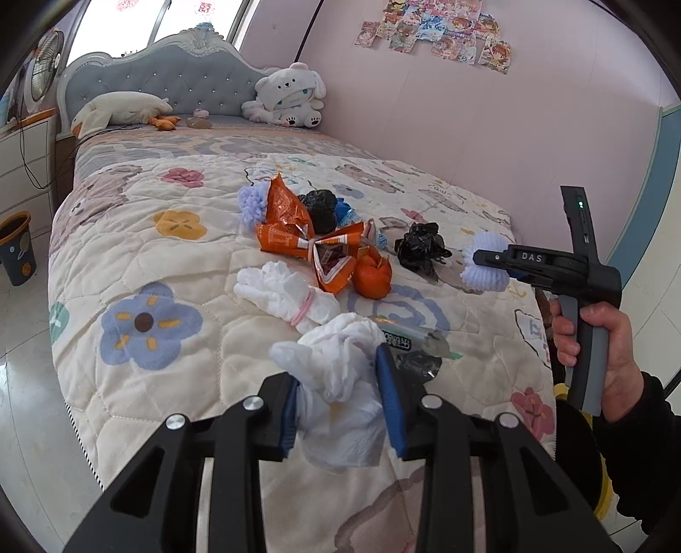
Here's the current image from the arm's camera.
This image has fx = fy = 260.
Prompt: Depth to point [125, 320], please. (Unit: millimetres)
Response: 140 mm

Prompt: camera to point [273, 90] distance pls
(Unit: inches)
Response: 61.5 in

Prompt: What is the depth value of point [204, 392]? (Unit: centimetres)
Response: 13.0 cm

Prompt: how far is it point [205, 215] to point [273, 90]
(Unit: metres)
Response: 1.969 m

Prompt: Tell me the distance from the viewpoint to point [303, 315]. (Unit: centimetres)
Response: 18.3 cm

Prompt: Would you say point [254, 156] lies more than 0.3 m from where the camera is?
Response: yes

